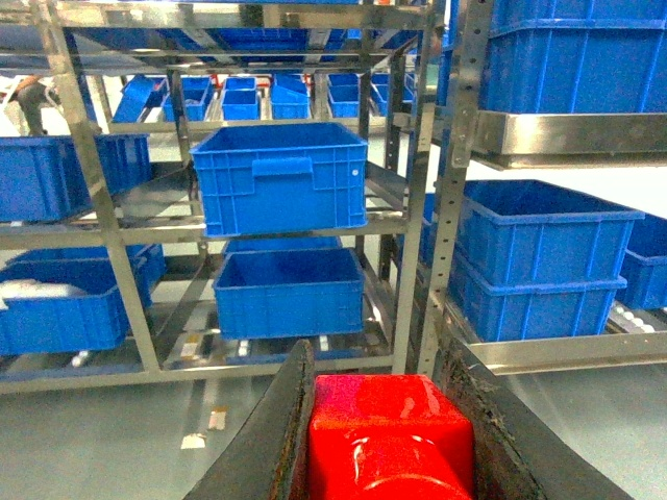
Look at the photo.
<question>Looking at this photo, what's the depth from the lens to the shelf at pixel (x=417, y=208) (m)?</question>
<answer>0.917 m.</answer>
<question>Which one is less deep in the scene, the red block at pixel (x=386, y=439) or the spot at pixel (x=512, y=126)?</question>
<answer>The red block at pixel (x=386, y=439), by the look of it.</answer>
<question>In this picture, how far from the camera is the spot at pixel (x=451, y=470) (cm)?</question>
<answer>I'd say 7.7 cm.</answer>
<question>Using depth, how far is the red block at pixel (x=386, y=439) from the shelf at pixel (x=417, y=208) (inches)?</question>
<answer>34.2 in or so.</answer>
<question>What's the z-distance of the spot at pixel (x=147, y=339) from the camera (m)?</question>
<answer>Roughly 1.031 m from the viewpoint.</answer>
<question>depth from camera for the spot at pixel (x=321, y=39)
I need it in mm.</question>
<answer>About 886 mm.</answer>
